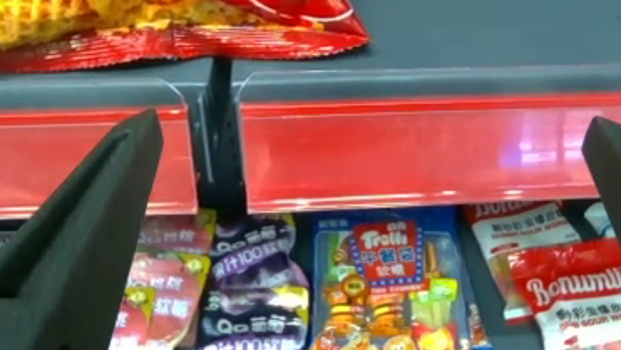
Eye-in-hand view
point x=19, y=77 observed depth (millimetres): 144
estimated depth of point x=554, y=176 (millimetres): 154
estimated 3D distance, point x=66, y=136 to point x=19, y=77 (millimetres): 22
